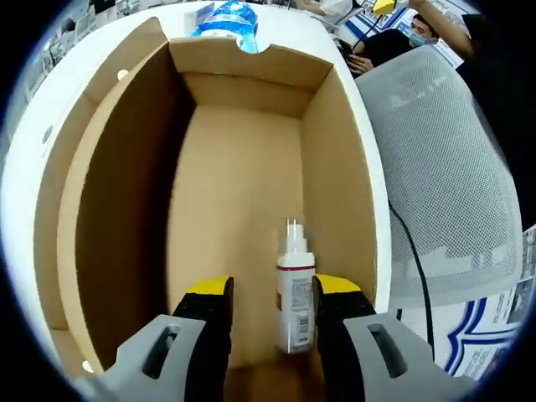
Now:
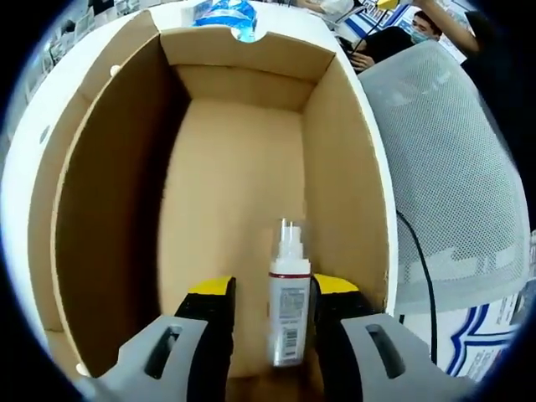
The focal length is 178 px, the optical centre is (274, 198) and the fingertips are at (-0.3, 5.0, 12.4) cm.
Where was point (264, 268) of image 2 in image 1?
[271, 263]
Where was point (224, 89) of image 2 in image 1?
[228, 96]
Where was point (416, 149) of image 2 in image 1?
[412, 151]
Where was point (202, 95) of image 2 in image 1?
[207, 101]
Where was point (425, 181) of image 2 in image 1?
[420, 181]
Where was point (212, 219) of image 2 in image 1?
[218, 218]
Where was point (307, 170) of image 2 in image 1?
[305, 173]
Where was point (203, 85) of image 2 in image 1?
[208, 91]
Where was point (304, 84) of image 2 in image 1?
[303, 92]
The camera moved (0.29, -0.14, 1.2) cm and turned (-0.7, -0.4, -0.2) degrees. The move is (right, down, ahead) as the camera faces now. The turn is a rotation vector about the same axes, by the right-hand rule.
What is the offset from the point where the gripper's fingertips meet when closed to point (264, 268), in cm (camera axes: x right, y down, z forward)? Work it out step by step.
Match in image 1: (271, 263)
Lens distortion: small
Without the rotation = (271, 263) rotated by (0.7, 0.4, 0.2) degrees = (272, 261)
Shift in x = 272 - 264 = 8 px, too small to triangulate
Depth by eye ≈ 13.5 cm
Right of the camera ≈ -0.8 cm
Down from the camera ≈ 5.6 cm
Offset = (right, down, depth) - fingertips = (-0.8, 5.6, 13.5) - (-0.3, 5.0, 12.4) = (-0.5, 0.6, 1.1) cm
Is that point where the fingertips would close? maybe
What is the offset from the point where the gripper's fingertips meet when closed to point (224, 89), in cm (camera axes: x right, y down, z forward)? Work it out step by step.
Match in image 1: (228, 96)
Lens distortion: too large to triangulate
Depth by eye ≈ 14.8 cm
Right of the camera ≈ -5.0 cm
Down from the camera ≈ -11.0 cm
Offset = (right, down, depth) - fingertips = (-5.0, -11.0, 14.8) - (-0.3, 5.0, 12.4) = (-4.7, -16.0, 2.4) cm
Is that point where the fingertips would close? no
